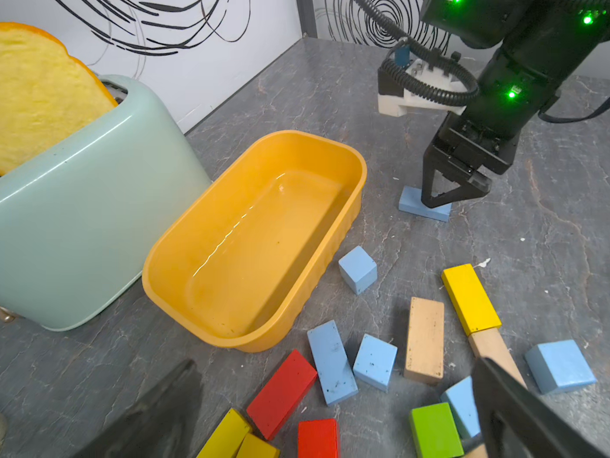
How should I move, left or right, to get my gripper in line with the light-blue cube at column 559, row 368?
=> Easy: right.
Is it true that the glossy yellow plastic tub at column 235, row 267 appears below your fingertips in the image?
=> No.
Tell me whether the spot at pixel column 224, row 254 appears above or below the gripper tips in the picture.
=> The spot at pixel column 224, row 254 appears above the gripper tips in the picture.
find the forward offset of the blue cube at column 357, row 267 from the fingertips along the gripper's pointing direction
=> The blue cube at column 357, row 267: 0.176 meters.
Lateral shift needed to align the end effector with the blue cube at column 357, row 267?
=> I'd say 0.022 meters right.
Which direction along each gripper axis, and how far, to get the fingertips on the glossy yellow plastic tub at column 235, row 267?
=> Measured from the fingertips in the gripper's own frame, the glossy yellow plastic tub at column 235, row 267 lies 0.119 meters left, 0.135 meters down and 0.212 meters forward.
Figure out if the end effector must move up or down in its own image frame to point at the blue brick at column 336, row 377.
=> Down from the camera's view.
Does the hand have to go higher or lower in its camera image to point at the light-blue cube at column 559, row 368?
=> Go down to aim at the light-blue cube at column 559, row 368.
